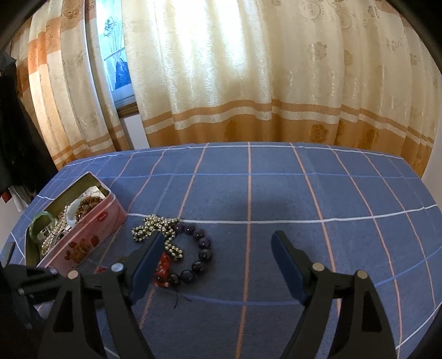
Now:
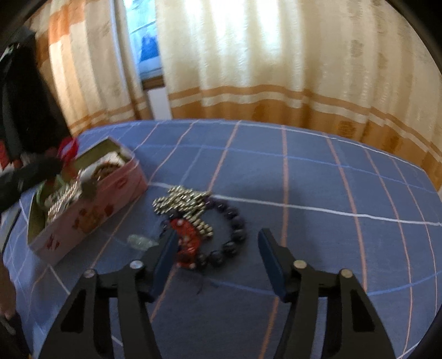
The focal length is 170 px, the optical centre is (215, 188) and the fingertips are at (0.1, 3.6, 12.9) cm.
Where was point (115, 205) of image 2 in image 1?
[100, 236]
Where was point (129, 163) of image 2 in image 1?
[108, 197]
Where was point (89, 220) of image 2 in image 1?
[78, 252]
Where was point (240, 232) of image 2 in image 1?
[205, 252]
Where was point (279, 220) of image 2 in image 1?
[244, 236]
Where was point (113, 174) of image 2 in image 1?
[95, 208]
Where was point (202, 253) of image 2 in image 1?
[174, 273]
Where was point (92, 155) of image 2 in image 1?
[75, 190]
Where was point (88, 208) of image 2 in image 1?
[76, 240]
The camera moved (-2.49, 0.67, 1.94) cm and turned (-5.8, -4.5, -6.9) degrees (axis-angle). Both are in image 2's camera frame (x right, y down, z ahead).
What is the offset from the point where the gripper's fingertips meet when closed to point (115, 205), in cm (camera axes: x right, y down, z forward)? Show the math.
In image 1: (100, 236)
Lens distortion: too large to triangulate
Estimated depth ≈ 18.6 cm
Right of the camera ≈ -12.6 cm
Down from the camera ≈ 2.1 cm
Offset = (right, down, depth) − fingertips = (-12.6, 2.1, 18.6) − (0.1, 3.6, 12.9) = (-12.7, -1.5, 5.7) cm
Would the fingertips close on that exact spot? no
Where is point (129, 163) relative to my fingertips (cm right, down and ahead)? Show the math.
In image 1: (108, 197)
Lens distortion: too large to triangulate
Estimated depth ≈ 18.2 cm
Right of the camera ≈ -10.2 cm
Down from the camera ≈ -3.0 cm
Offset = (right, down, depth) − fingertips = (-10.2, -3.0, 18.2) − (0.1, 3.6, 12.9) = (-10.3, -6.6, 5.3) cm
Would the fingertips close on that exact spot? no
